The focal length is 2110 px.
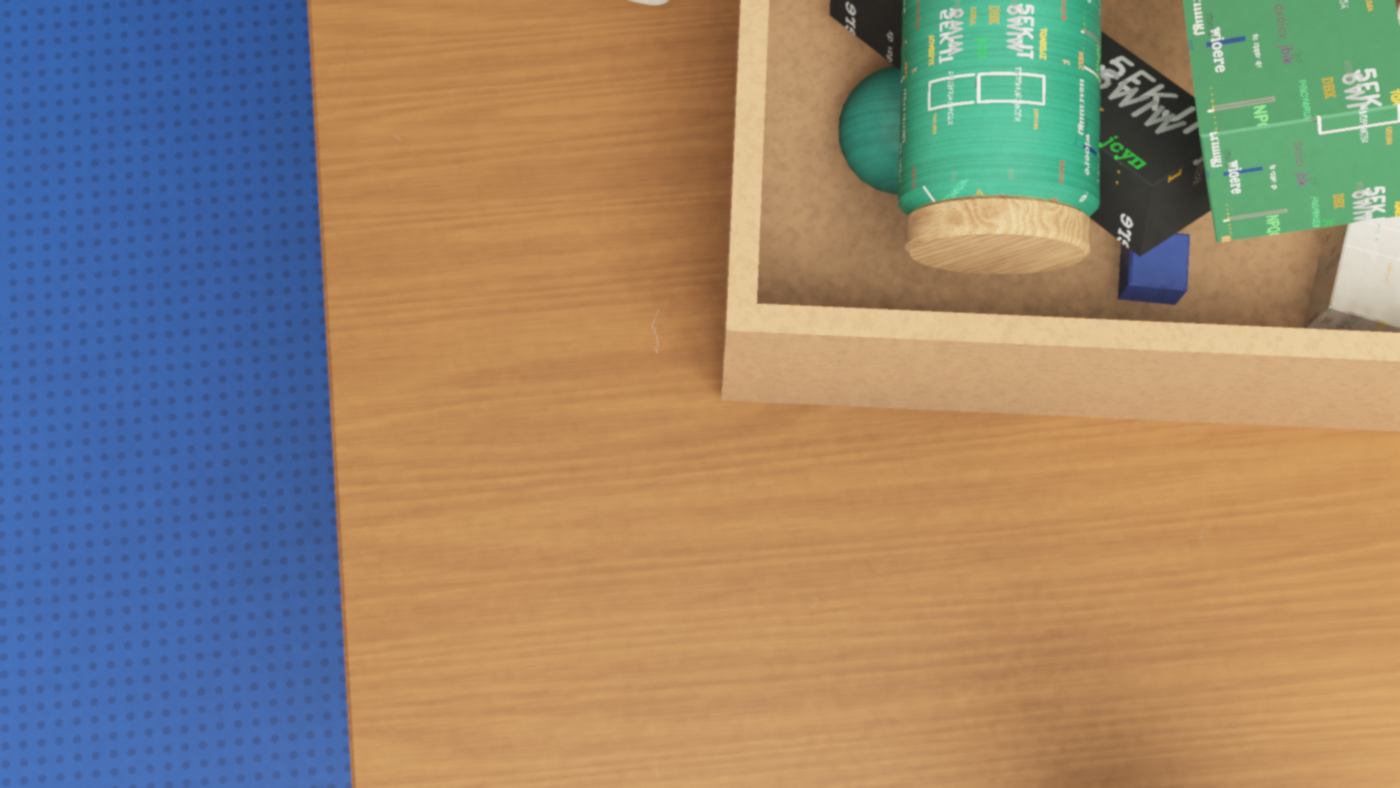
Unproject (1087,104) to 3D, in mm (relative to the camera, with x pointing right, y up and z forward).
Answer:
(149, 111, 809)

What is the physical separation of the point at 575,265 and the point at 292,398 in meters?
0.701

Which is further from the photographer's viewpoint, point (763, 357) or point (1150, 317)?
point (1150, 317)

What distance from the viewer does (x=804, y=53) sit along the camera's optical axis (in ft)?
3.169

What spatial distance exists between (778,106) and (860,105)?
0.061 metres

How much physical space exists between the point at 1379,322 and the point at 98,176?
1066 mm

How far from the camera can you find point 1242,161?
0.755 metres

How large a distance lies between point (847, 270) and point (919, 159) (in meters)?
0.138

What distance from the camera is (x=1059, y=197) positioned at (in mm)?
798

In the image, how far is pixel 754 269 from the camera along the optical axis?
820mm

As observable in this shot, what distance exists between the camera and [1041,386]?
880 mm

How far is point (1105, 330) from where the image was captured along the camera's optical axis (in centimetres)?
81.6

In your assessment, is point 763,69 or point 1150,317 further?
point 1150,317

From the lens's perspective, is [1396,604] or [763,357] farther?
[1396,604]

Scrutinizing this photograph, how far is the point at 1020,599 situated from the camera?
35.92 inches

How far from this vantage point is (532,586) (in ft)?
2.993

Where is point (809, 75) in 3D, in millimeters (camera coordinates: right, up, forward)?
(50, 145, 963)

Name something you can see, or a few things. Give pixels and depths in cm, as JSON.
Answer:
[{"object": "block", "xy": [1155, 272], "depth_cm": 91.6}]
